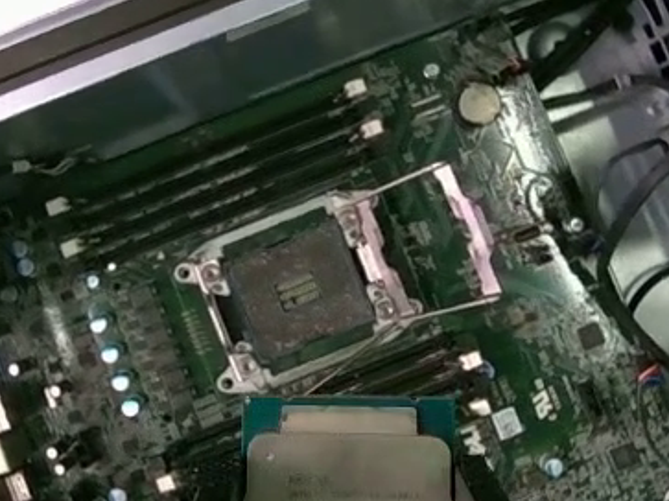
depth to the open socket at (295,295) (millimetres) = 347
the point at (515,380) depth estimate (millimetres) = 354
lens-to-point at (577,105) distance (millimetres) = 370
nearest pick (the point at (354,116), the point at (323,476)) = point at (323,476)
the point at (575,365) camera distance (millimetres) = 356
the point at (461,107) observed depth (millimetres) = 346
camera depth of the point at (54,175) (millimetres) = 334
